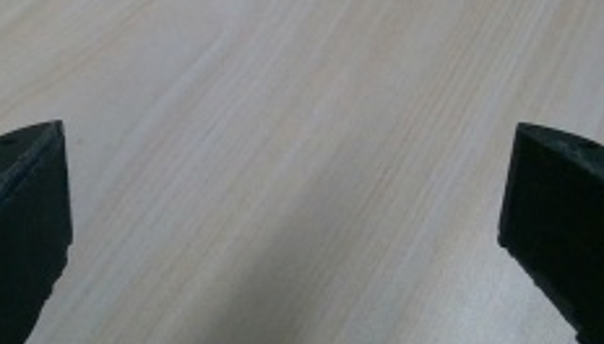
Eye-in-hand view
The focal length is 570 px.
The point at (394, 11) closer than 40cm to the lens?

yes

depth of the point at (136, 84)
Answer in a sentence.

It's about 17.8cm away.

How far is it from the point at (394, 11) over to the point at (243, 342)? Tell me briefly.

Close to 12.8cm.

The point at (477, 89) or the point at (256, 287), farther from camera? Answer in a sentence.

It would be the point at (477, 89).

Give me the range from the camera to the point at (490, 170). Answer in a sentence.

It's roughly 18.8cm from the lens.

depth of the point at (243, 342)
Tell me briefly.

About 15.3cm from the camera.

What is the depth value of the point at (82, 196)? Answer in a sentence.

The camera is 16.1cm from the point at (82, 196).

